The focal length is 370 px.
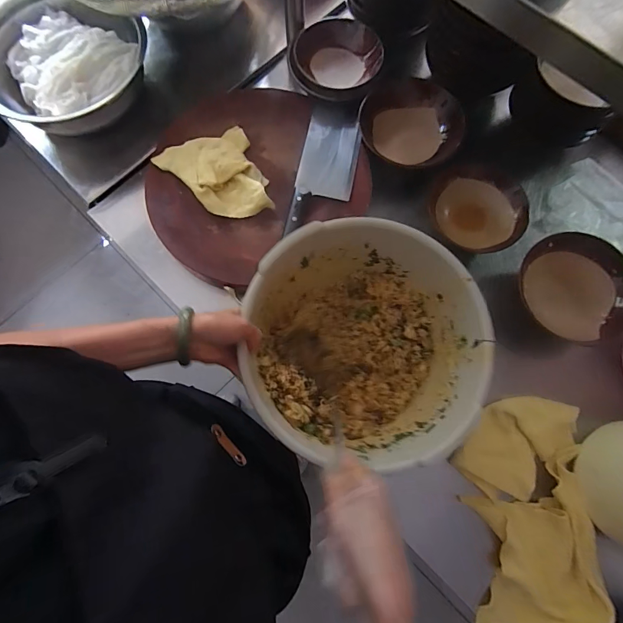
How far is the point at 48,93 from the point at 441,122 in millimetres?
700

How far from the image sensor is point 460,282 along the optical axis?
1.661 feet

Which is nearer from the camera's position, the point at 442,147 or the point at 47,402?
the point at 47,402

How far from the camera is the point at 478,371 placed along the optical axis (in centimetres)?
48.8

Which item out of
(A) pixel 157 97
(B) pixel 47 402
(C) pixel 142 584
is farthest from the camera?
(A) pixel 157 97

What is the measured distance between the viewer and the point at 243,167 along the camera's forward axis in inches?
25.88

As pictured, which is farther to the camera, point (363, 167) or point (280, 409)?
point (363, 167)

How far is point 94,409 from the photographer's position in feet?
0.840

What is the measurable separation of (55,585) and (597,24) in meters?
0.670

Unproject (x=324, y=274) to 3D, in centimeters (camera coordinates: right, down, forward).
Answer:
(2.1, -5.7, 58.6)

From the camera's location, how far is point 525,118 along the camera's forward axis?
72.6 centimetres

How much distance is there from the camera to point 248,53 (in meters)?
0.800

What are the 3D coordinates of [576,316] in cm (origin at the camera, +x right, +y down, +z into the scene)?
(43.5, 1.1, 62.0)

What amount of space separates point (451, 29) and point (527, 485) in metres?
0.813

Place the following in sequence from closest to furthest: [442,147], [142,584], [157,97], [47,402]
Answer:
1. [142,584]
2. [47,402]
3. [442,147]
4. [157,97]

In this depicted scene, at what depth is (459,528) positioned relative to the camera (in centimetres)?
54.8

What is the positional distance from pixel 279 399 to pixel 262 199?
34.8cm

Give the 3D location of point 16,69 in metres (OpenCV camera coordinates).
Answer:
(-0.570, -0.465, 0.726)

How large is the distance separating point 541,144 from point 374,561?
774 mm

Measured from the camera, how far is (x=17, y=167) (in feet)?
6.086

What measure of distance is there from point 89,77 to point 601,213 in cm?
95.6

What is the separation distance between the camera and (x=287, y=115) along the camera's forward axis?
71.3 centimetres
